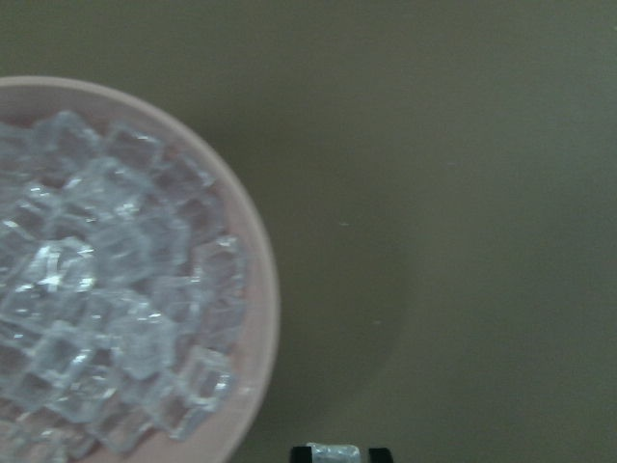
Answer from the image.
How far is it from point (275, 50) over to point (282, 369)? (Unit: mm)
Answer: They're about 201 millimetres apart.
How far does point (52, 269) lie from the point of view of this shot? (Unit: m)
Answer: Point (52, 269) sits about 0.211 metres away.
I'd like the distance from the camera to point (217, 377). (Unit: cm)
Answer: Looks like 22.1 centimetres.
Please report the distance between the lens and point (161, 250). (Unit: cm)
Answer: The camera is 21.5 centimetres from point (161, 250).
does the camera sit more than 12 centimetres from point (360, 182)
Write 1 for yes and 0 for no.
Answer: 1
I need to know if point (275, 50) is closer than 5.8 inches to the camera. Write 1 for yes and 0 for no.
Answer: 0
